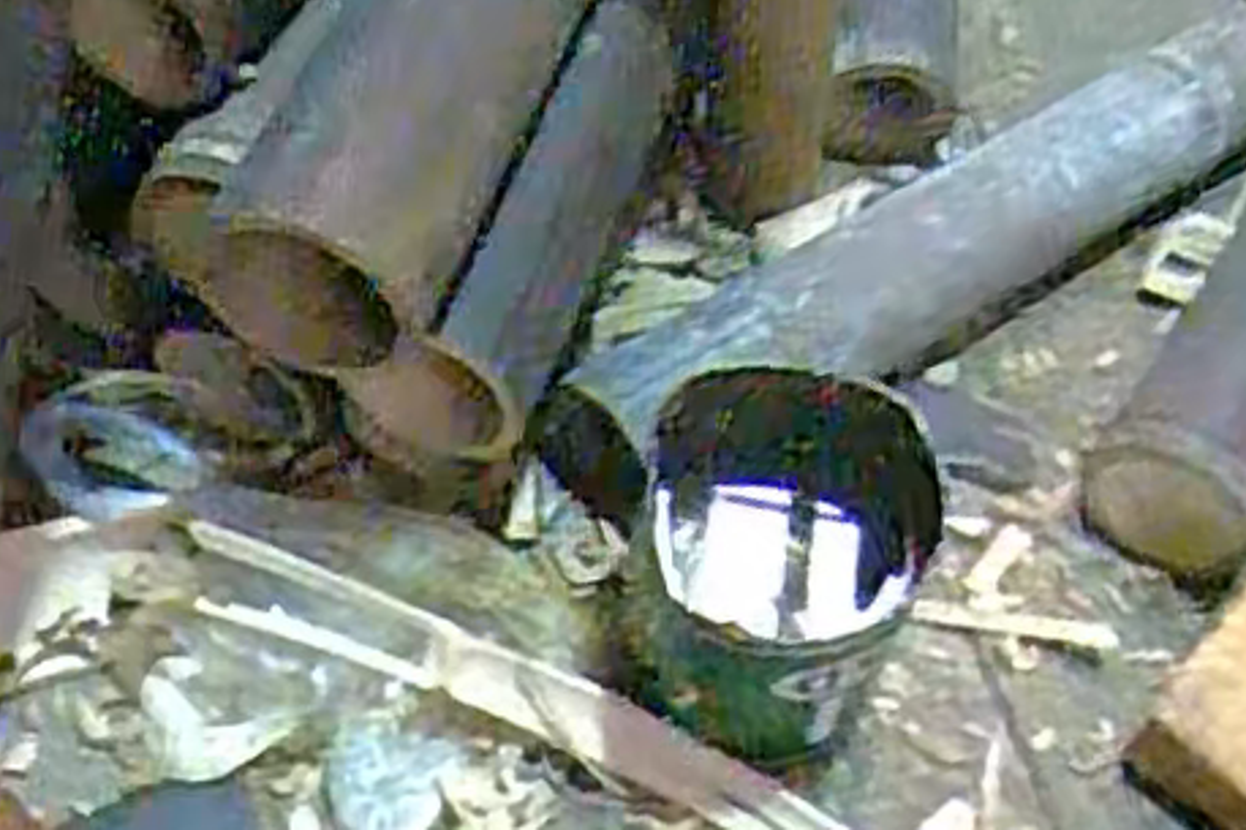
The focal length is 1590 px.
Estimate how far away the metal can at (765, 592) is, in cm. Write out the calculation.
Edge pixels: (784, 366), (784, 772)
True size ≈ 13.9 cm
Size in pixels = 772 − 366 = 406 px
Depth = focal length × true size / size in pixels = 1590 × 13.9 / 406 = 54.4 cm
